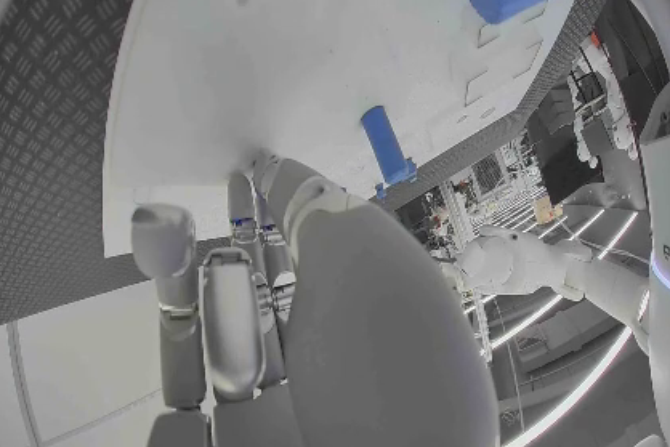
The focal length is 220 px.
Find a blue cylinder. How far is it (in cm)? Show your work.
Location: (383, 141)
Edges: (373, 107), (402, 180)
Size in the image = √((402 - 373)² + (180 - 107)²) = 79 px
Physical size ≈ 4.0 cm
Distance = focal length · physical size / size in the image = 220 · 4.0 / 79 = 11.1 cm
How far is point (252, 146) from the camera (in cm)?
10.8
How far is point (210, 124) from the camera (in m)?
0.080
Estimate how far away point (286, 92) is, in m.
0.086
